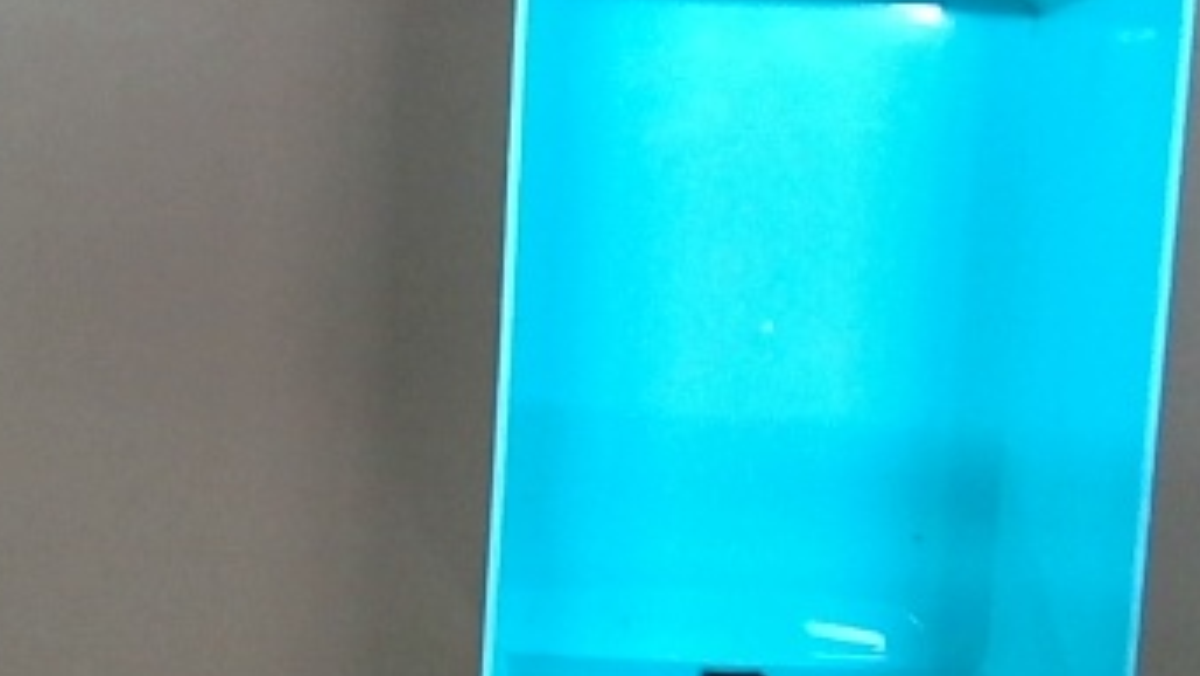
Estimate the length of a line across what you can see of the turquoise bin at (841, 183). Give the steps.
Actual span ≈ 25.2 cm
Edge pixels: (502, 347), (1159, 381)
Span in pixels = √((1159 − 502)² + (381 − 347)²) = 658 px
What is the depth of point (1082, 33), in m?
0.539
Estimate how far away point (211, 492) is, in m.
0.597
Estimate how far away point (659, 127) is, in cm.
58.2
